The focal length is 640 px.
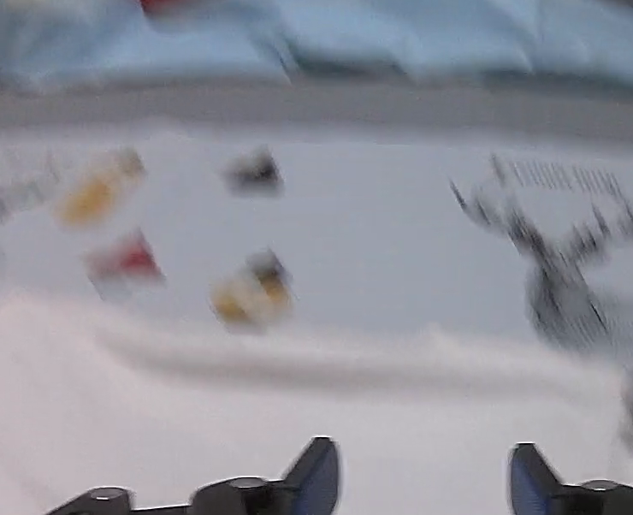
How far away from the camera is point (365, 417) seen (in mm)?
379

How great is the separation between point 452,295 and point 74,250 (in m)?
0.356

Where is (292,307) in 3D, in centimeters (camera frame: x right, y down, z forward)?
(-1.8, 3.7, 47.8)

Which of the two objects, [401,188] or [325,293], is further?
[401,188]

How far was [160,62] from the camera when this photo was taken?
93.4cm

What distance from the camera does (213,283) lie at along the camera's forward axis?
0.514 meters

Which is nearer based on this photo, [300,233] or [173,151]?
[300,233]

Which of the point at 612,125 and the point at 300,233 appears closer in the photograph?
the point at 300,233

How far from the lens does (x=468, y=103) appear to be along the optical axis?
71.1 centimetres

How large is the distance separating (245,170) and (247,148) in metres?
0.049

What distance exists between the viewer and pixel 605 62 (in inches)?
27.74

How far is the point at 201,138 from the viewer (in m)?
0.727

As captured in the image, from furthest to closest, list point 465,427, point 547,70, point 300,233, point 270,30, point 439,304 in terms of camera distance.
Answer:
point 270,30, point 547,70, point 300,233, point 439,304, point 465,427

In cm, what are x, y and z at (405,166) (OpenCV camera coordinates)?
(8.5, -8.9, 61.5)

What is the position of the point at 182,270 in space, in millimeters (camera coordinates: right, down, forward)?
(-113, 10, 534)

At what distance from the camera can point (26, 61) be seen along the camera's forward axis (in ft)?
3.328

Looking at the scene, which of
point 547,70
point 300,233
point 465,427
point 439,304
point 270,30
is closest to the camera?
point 465,427

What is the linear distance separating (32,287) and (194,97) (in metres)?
0.382

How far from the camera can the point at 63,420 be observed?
0.396 m

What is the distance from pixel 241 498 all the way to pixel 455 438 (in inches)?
11.37

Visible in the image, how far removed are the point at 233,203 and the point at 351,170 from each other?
119mm

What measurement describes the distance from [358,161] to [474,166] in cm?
11.5

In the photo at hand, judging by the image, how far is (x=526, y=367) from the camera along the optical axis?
394 mm
